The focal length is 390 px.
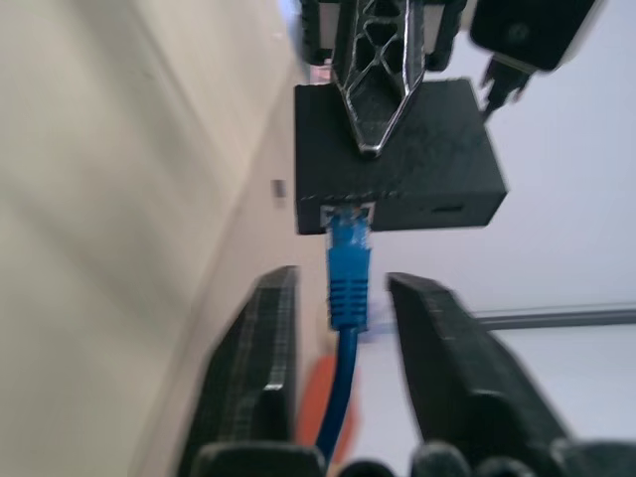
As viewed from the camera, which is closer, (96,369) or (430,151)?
(430,151)

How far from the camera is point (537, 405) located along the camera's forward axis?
6.1 cm

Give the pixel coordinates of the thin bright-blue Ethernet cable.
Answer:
[348,288]

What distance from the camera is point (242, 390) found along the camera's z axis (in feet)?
0.200

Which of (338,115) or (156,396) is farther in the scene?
(156,396)

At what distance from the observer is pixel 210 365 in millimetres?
65

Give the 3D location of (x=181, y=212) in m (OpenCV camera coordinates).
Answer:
(-0.102, -0.020, 0.304)

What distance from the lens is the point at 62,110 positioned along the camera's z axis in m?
0.208

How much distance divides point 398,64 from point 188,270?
23.4 cm

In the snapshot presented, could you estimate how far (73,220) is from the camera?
8.15 inches

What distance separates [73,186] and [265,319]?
0.186m

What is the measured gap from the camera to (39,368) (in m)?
0.180

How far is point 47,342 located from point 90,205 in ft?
0.252

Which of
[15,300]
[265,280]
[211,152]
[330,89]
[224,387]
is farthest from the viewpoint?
[211,152]

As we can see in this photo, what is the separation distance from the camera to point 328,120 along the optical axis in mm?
118

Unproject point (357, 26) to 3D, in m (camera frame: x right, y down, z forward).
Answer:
(0.013, -0.064, 0.118)

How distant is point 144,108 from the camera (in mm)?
277

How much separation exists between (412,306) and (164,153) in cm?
26.0
